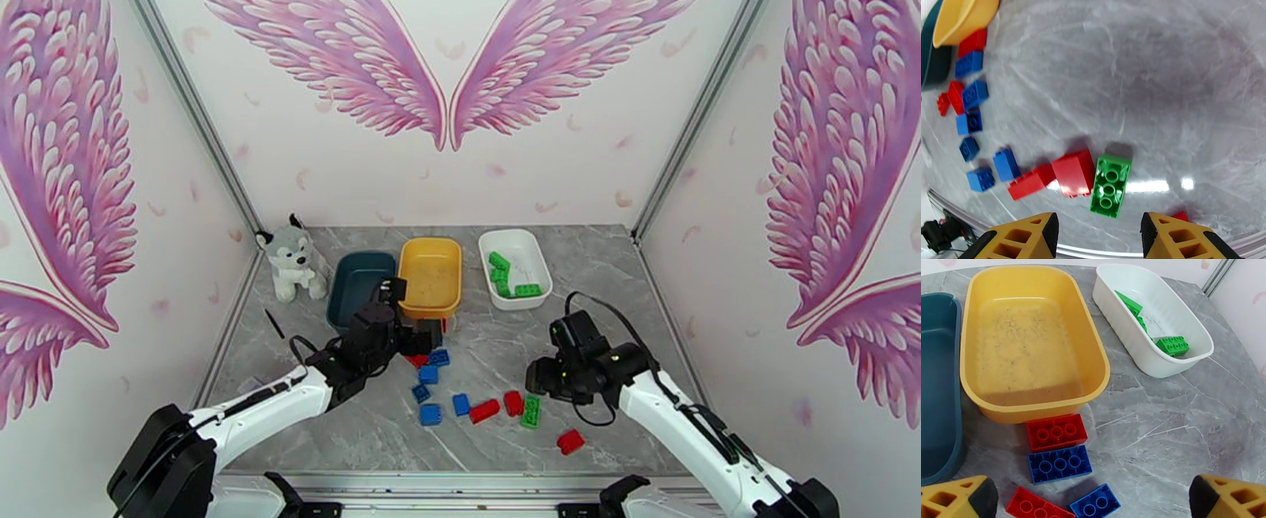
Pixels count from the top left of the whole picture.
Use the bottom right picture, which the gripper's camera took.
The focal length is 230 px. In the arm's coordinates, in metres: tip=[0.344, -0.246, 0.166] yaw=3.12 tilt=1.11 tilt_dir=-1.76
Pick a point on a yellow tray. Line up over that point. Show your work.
Yellow tray: at (1041, 410)
Where the gripper would land: (1053, 503)
Error right in the picture ≈ -0.021 m
Error up in the picture ≈ 0.088 m
Picture right, in the arm's axes = (cos(yaw), sin(yaw)) = (cos(3.12), sin(3.12)) = (-1.000, 0.022)
Picture up, in the arm's axes = (-sin(yaw), cos(yaw)) = (-0.022, -1.000)
Move = error right × picture right + error up × picture up = -0.021 × (-1.000, 0.022) + 0.088 × (-0.022, -1.000) = (0.019, -0.088) m
Target = tip + move = (0.344, -0.246) + (0.019, -0.088) = (0.363, -0.334) m
Distance to move = √(0.019² + (-0.088)²) = 0.090 m
Lined up already (within 0.02 m)? 0.090 ≥ 0.02, so no
